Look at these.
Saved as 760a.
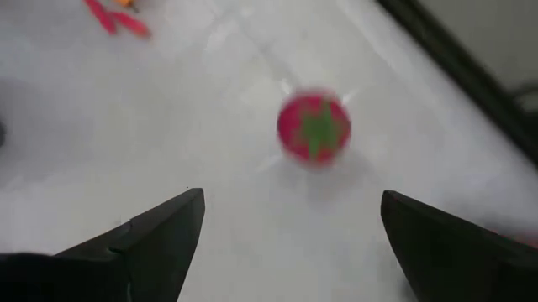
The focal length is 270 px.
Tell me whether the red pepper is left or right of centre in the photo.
Left.
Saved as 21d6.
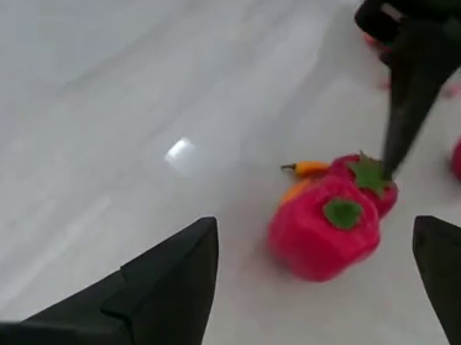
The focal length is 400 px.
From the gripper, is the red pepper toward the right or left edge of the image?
Right.
